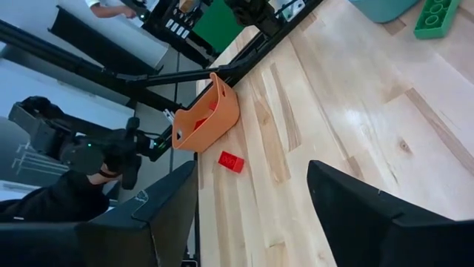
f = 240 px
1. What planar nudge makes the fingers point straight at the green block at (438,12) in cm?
25.0 right and 9.1 up
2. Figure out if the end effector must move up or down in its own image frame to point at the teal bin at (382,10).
up
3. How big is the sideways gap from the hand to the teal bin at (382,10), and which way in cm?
20.7 right
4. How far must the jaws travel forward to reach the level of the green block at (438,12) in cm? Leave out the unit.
24.5
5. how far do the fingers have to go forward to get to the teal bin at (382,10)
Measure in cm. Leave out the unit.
29.8
